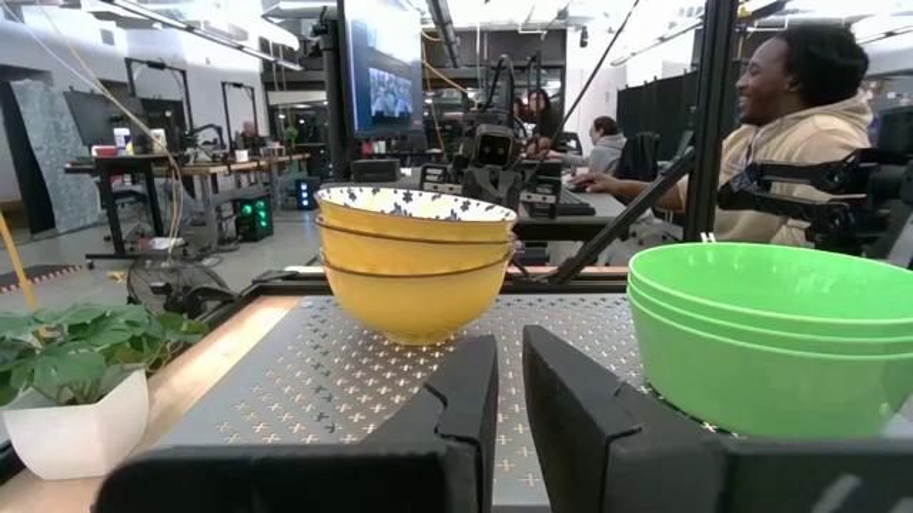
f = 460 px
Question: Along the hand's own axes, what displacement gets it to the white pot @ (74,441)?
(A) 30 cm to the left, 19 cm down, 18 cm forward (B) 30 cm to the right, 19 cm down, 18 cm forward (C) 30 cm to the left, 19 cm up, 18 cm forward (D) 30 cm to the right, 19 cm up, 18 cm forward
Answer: (A) 30 cm to the left, 19 cm down, 18 cm forward

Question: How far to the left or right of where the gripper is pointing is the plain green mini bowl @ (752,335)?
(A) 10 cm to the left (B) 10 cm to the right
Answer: (B) 10 cm to the right

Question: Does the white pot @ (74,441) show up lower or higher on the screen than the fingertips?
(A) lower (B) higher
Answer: (A) lower

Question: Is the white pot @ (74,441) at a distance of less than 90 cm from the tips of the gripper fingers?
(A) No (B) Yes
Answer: (B) Yes

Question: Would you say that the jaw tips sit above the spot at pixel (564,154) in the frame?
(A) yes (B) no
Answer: (B) no

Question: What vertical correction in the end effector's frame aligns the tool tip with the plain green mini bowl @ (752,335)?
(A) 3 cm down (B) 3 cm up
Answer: (A) 3 cm down

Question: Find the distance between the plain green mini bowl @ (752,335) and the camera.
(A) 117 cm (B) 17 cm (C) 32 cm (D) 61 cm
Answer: (B) 17 cm

